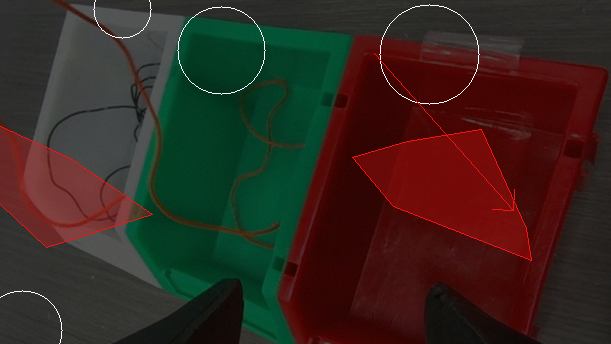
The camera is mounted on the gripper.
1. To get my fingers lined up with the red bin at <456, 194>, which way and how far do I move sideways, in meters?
Right by 0.074 metres.
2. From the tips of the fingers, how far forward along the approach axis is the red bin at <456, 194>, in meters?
0.125 metres.
